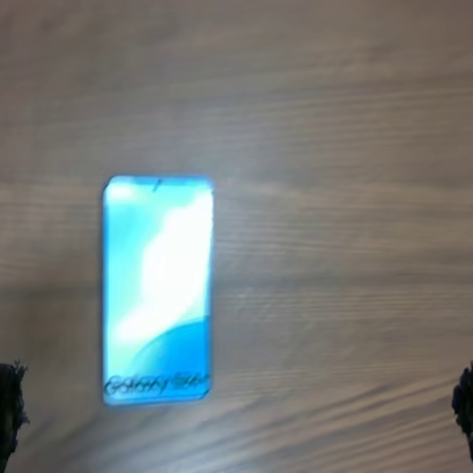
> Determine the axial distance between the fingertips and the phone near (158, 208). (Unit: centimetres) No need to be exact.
22 centimeters more.
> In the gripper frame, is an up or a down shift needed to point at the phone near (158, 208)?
It's down in the gripper's frame.
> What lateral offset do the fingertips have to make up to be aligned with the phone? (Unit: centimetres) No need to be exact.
It comes to 5 centimeters left.
